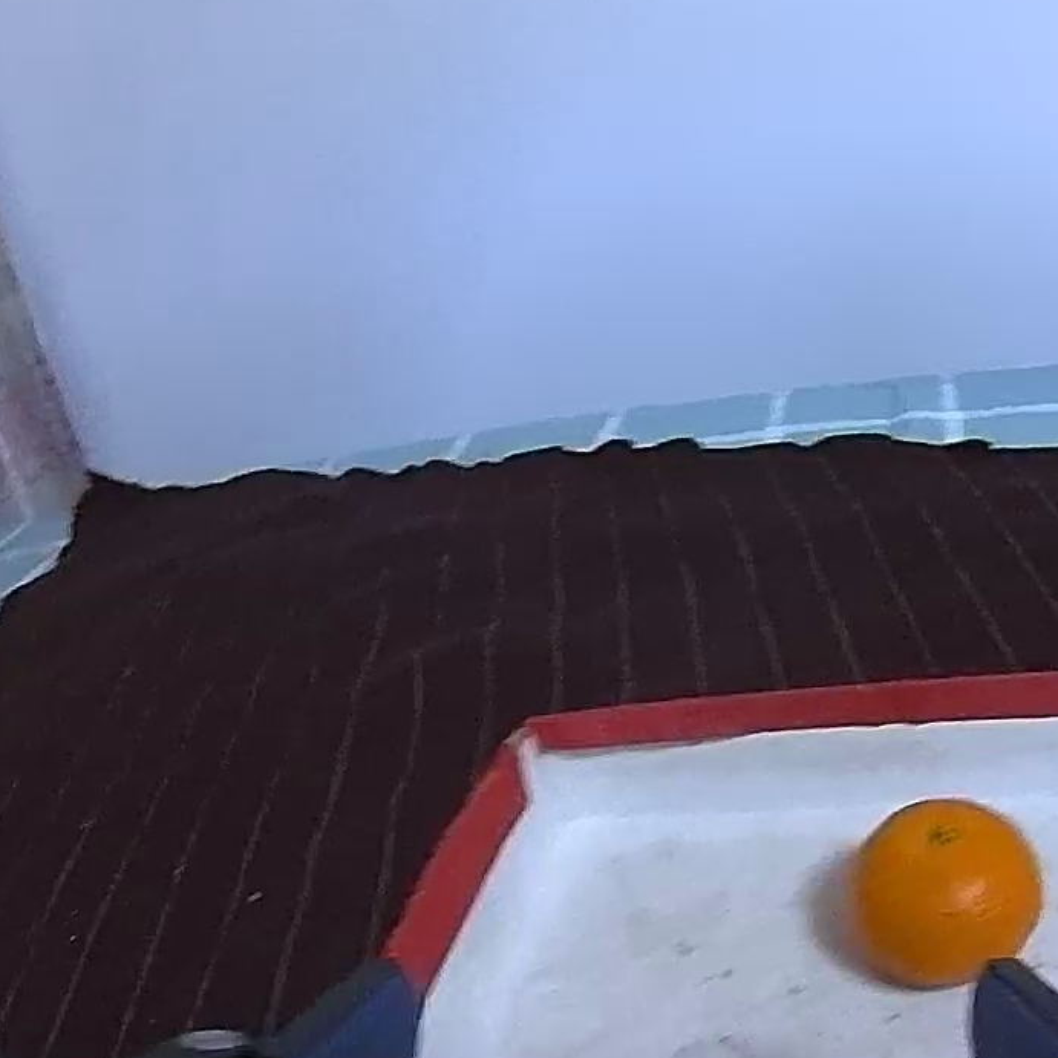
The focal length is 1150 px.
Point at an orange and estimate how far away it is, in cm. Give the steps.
Position in the image: (950, 891)
Edge pixels: (847, 894), (1043, 894)
Span in pixels = 1043 - 847 = 196 px
True span ≈ 4.3 cm
Depth = focal length * true span / span in pixels = 1150 * 4.3 / 196 = 25.2 cm
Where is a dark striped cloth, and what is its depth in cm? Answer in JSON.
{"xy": [250, 666], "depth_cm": 43.8}
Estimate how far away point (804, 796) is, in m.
0.299
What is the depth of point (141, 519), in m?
0.612
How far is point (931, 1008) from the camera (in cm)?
24.2
